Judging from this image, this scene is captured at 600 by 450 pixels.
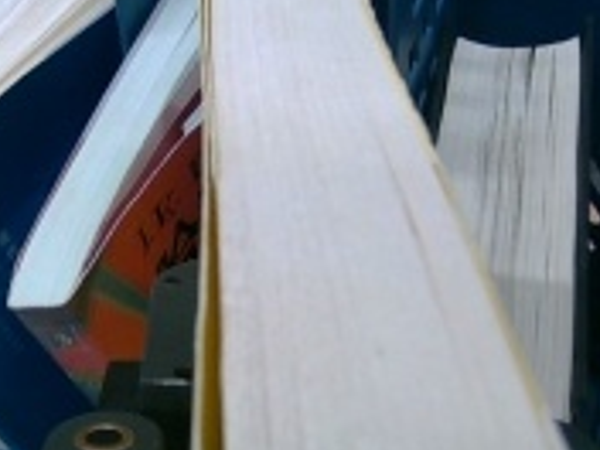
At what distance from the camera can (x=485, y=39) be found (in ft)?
0.940

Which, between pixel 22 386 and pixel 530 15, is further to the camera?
pixel 530 15

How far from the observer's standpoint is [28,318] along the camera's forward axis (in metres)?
0.163

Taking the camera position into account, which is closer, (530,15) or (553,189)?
(553,189)

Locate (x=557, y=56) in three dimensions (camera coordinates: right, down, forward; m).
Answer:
(0.079, -0.052, 0.244)

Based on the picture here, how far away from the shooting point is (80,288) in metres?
0.163

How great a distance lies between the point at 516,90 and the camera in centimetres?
23.7

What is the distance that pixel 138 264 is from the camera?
184 mm

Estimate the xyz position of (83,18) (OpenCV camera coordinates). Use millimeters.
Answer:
(-70, -66, 236)

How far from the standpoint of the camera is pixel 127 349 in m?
0.180

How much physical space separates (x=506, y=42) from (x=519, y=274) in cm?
12.6

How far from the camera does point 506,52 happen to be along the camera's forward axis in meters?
0.250

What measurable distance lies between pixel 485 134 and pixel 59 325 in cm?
13.4

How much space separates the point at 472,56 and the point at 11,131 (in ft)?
0.488

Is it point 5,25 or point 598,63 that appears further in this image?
point 598,63

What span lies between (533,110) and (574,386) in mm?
93

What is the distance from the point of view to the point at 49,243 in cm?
17.2

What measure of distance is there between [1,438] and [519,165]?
0.197m

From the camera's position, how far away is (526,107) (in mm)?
231

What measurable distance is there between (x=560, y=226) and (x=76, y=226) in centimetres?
12.2

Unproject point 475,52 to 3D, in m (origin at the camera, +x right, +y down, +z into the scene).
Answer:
(0.055, -0.055, 0.251)

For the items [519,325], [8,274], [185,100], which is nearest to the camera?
[519,325]

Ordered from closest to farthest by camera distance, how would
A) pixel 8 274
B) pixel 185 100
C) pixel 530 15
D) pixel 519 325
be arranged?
pixel 519 325
pixel 185 100
pixel 8 274
pixel 530 15
